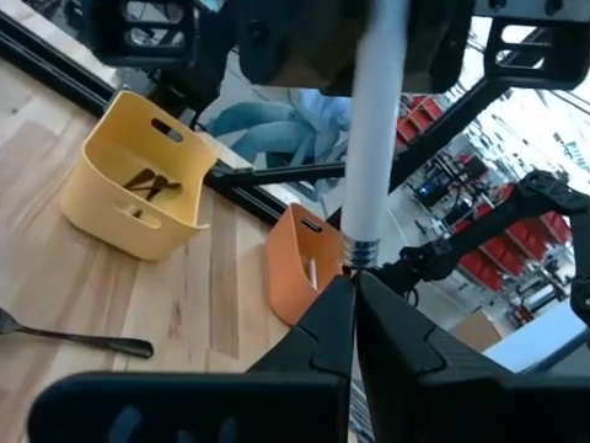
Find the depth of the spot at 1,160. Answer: Roughly 411 mm
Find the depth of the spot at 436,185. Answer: Roughly 5185 mm
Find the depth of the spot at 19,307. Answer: Roughly 324 mm
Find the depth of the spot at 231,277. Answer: Roughly 542 mm
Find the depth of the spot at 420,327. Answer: Roughly 72 mm
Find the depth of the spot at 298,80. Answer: Roughly 122 mm
